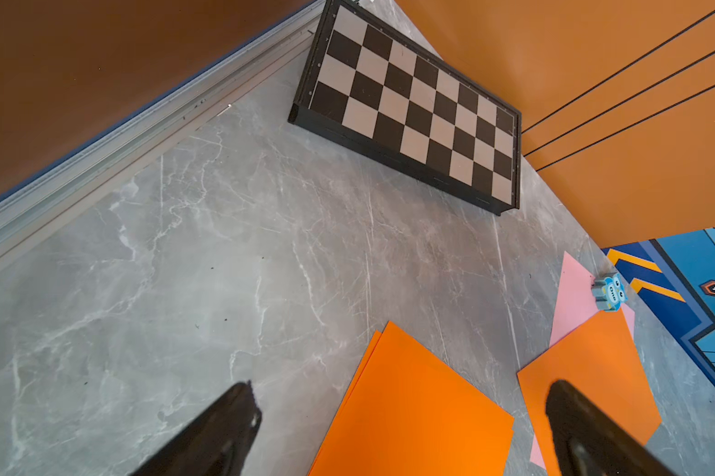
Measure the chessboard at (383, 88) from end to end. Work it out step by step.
True span ≈ 30.8 cm
Edges: (309, 55), (519, 149)
Span in pixels = √((519 − 309)² + (149 − 55)²) = 230 px
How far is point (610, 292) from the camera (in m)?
0.53
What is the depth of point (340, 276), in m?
0.33
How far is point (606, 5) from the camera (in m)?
0.35
